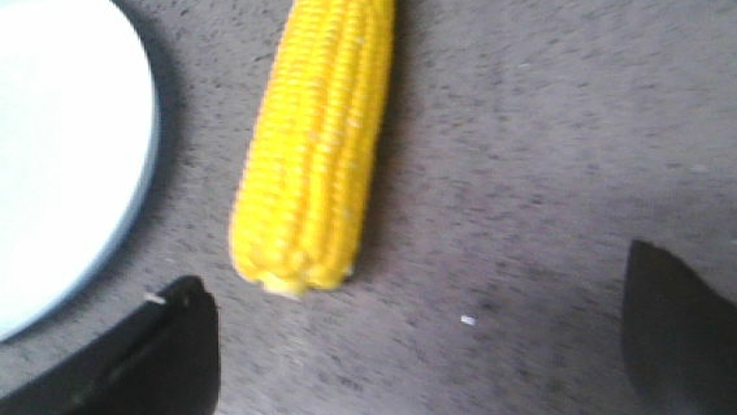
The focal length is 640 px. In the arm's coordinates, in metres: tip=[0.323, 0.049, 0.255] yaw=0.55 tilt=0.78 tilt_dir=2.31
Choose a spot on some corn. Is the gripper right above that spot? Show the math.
Corn: pixel (304, 186)
Going straight down, the gripper lands at: (497, 368)
Offset right in the image ≈ -0.060 m
Offset up in the image ≈ 0.060 m
Image right, in the arm's axes = (cos(yaw), sin(yaw)) = (cos(0.55), sin(0.55)) = (0.853, 0.523)
Image up, in the arm's axes = (-sin(yaw), cos(yaw)) = (-0.523, 0.853)
Move = offset right * image right + offset up * image up = -0.060 * (0.853, 0.523) + 0.060 * (-0.523, 0.853) = (-0.083, 0.020) m
Goal = tip + move = (0.323, 0.049) + (-0.083, 0.020) = (0.240, 0.069) m
Distance to move = sqrt((-0.083)^2 + 0.020^2) = 0.085 m
Lined up (within 0.02 m)? 0.085 >= 0.02, so no
